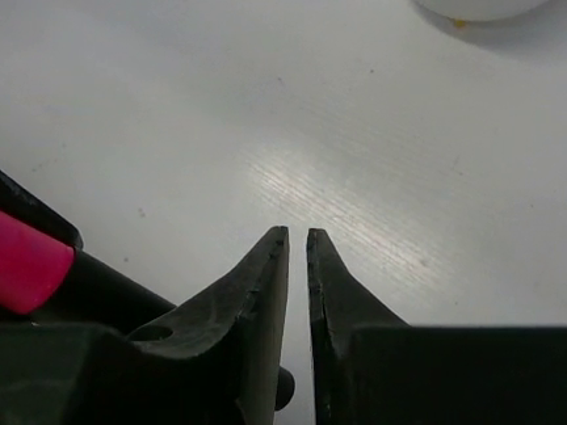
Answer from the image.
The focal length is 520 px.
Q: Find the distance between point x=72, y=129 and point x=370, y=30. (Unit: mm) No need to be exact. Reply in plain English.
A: The distance is about 289 millimetres.
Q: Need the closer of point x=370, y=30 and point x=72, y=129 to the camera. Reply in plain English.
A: Looks like point x=370, y=30.
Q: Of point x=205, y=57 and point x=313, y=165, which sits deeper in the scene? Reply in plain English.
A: Point x=205, y=57 is further away.
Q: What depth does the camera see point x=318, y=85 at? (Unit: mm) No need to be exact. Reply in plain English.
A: 411 millimetres or so.
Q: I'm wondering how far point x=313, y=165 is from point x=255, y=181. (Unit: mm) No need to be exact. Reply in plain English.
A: I get 48 millimetres.
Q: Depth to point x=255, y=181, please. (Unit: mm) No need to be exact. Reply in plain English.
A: Around 409 millimetres.
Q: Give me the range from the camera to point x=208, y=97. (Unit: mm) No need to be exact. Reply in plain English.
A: It's roughly 445 millimetres from the lens.
